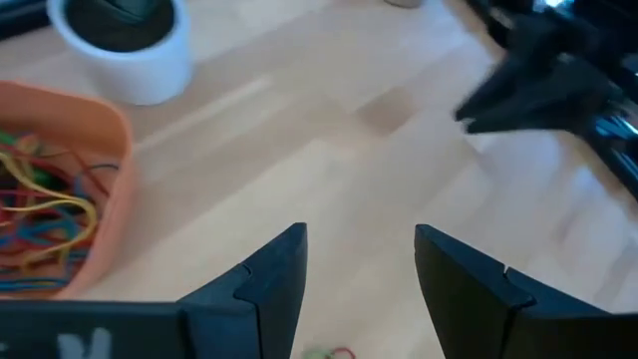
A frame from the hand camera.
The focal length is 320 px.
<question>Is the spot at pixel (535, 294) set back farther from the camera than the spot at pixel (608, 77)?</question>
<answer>no</answer>
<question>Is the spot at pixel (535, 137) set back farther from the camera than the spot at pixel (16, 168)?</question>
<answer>yes</answer>
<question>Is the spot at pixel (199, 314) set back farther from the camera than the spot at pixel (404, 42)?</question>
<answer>no</answer>
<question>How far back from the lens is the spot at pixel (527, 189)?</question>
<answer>0.433 m</answer>
